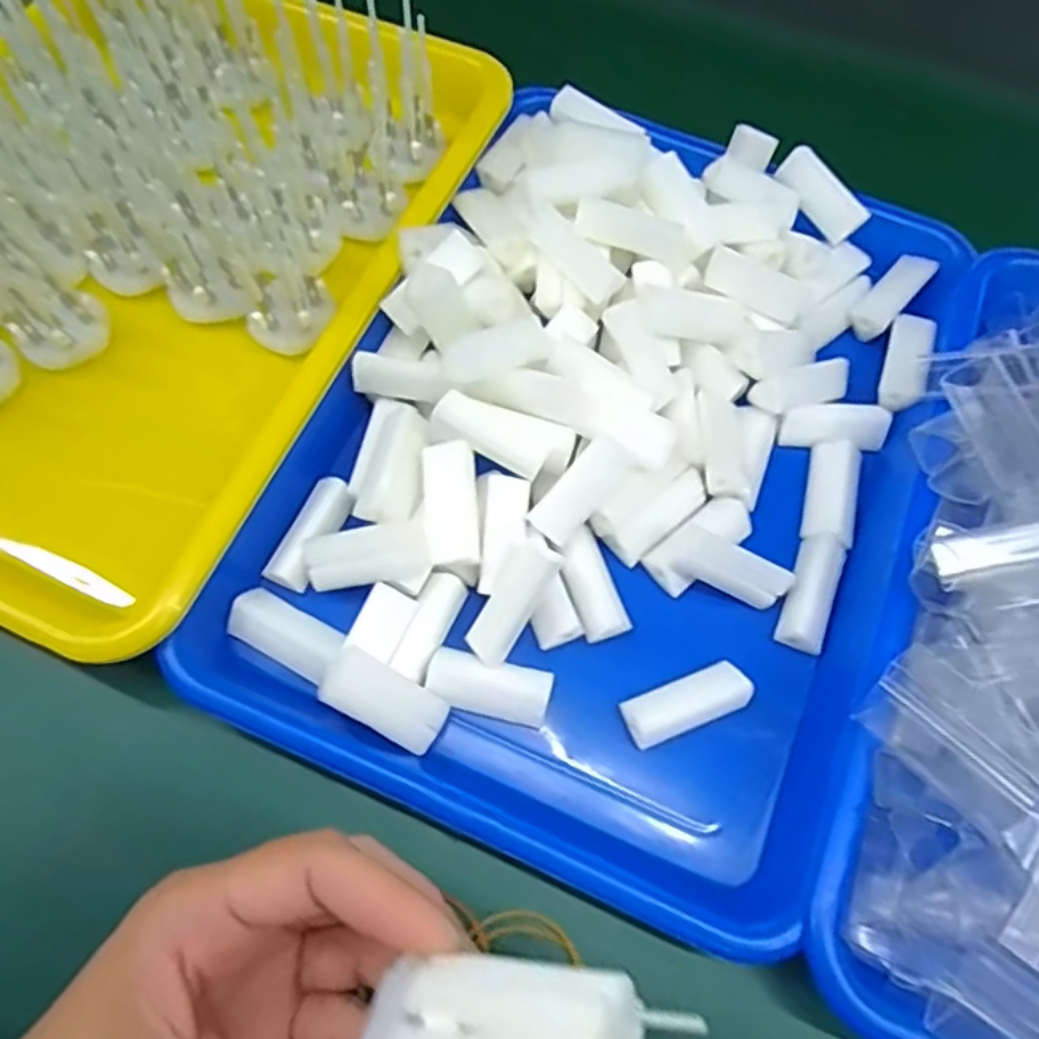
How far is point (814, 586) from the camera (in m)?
0.30
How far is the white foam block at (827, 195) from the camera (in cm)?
36.4
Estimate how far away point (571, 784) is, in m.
0.29
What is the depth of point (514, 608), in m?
0.28
